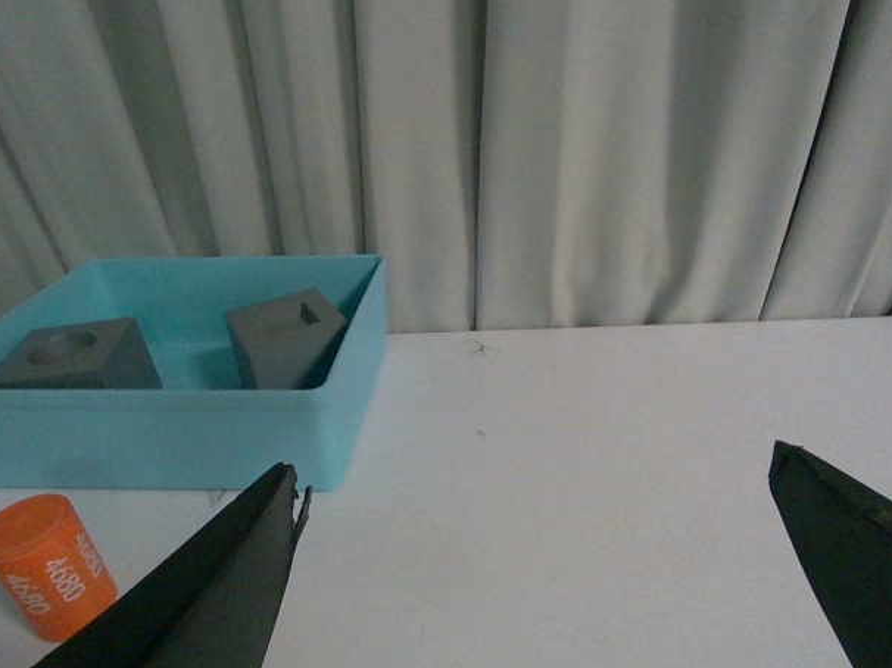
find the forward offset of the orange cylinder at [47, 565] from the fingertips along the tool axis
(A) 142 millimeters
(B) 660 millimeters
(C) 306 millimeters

(A) 142 millimeters

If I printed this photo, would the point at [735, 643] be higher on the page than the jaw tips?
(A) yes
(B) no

(B) no

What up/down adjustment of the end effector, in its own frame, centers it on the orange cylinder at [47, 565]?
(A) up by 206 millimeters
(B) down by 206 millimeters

(B) down by 206 millimeters

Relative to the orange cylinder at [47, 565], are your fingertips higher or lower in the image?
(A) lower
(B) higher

(B) higher

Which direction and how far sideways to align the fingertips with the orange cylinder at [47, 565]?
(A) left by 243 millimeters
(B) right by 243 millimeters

(A) left by 243 millimeters

